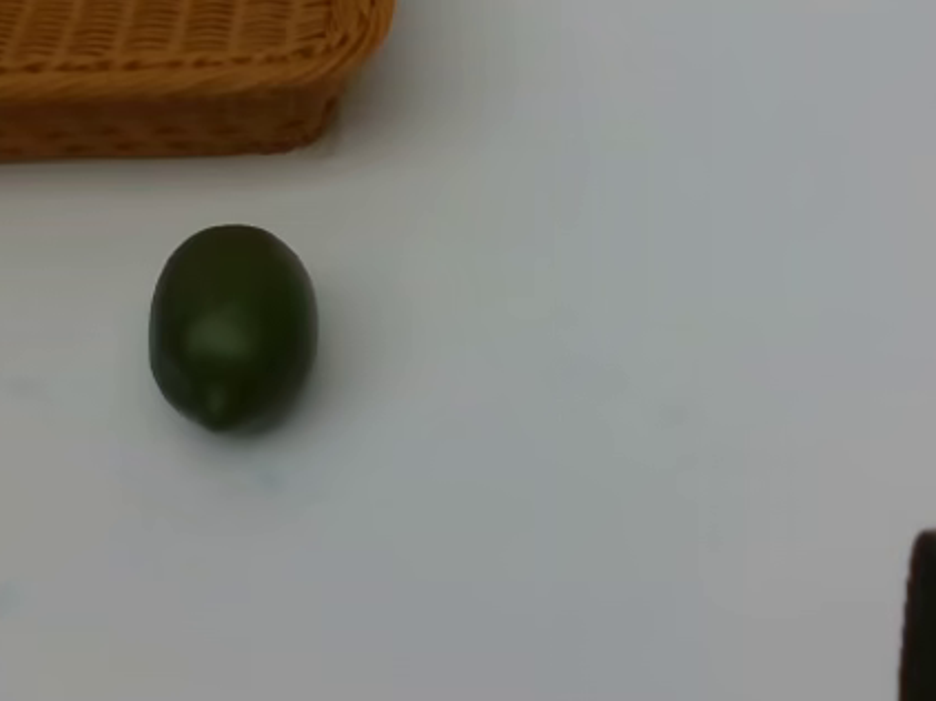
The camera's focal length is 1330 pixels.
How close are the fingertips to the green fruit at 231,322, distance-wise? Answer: roughly 11.8 in
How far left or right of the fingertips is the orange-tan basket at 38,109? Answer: Around 5.3 in left.
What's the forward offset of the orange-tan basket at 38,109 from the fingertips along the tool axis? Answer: I'd say 15.2 in.
